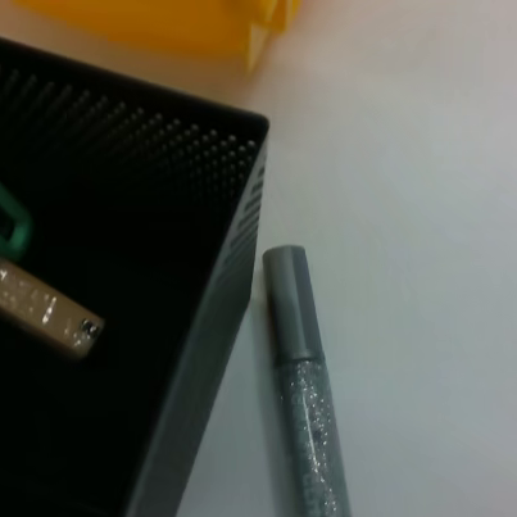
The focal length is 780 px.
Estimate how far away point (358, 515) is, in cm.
20.6
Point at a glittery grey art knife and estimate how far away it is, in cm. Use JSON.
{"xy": [314, 425], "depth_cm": 20.6}
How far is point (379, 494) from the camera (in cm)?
20.6
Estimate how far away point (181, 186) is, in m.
0.18
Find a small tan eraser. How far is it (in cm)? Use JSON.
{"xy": [42, 309], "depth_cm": 19.9}
